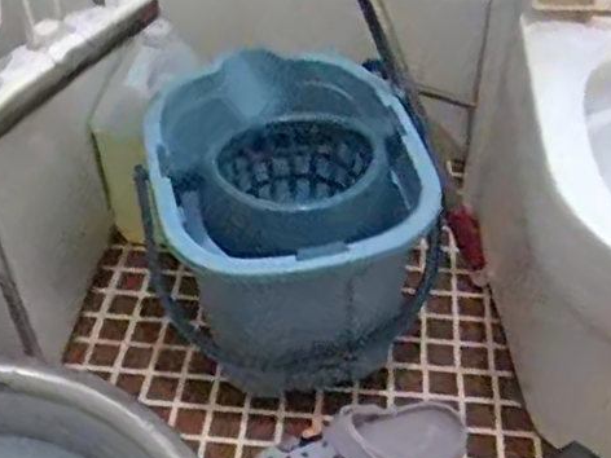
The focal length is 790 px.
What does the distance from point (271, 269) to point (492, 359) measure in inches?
16.19

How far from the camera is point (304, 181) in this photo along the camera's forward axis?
2.984 ft

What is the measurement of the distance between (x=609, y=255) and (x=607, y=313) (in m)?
0.067

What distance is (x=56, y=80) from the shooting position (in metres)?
0.731

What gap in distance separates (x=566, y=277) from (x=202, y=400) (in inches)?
20.65

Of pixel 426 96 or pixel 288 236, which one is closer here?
pixel 288 236

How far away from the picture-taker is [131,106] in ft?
3.410

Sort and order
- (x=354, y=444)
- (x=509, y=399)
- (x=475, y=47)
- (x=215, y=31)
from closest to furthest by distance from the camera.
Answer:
(x=354, y=444) → (x=509, y=399) → (x=475, y=47) → (x=215, y=31)

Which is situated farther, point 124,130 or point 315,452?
point 124,130

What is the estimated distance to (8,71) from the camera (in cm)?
69.5

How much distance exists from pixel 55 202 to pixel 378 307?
458 millimetres

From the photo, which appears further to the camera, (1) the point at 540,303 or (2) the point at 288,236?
(1) the point at 540,303

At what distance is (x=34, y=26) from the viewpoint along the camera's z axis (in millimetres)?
714

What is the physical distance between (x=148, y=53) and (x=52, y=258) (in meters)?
0.306

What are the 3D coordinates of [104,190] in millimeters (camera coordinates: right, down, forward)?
(-277, -52, 1091)

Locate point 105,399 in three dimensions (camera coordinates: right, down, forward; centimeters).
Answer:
(-20.1, 17.1, 79.4)

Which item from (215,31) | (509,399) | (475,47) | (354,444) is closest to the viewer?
(354,444)

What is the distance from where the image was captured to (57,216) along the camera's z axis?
1070 millimetres

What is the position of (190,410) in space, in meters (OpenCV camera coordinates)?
(-0.140, 0.223, 0.965)

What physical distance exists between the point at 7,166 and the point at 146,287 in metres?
0.241

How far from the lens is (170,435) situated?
76.3cm

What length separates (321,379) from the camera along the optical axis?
97.2 centimetres

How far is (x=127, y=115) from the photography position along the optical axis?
104.6 cm
